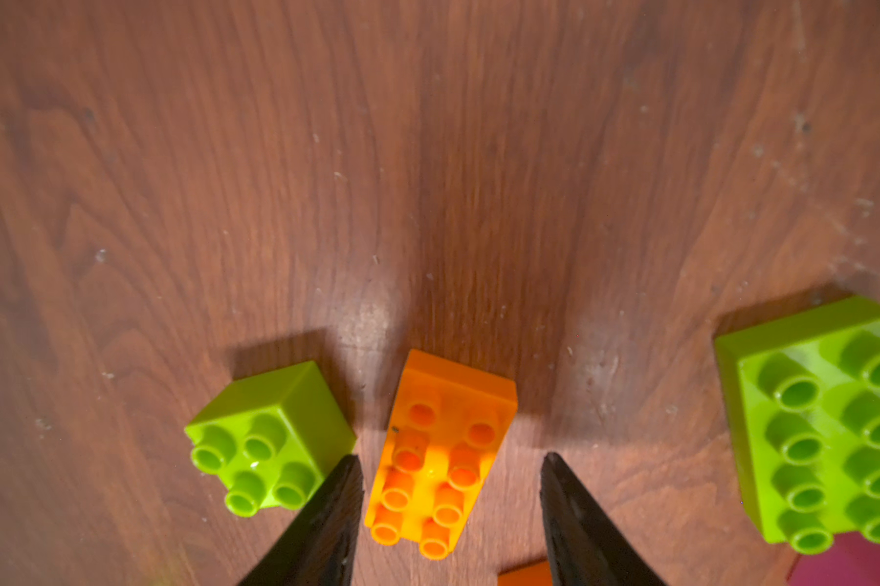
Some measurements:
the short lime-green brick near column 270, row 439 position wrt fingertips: Left 4.7 centimetres / up 1.9 centimetres / back 0.5 centimetres.
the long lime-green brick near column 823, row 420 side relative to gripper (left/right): Right.
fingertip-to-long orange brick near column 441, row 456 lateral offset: Left 0.4 centimetres.
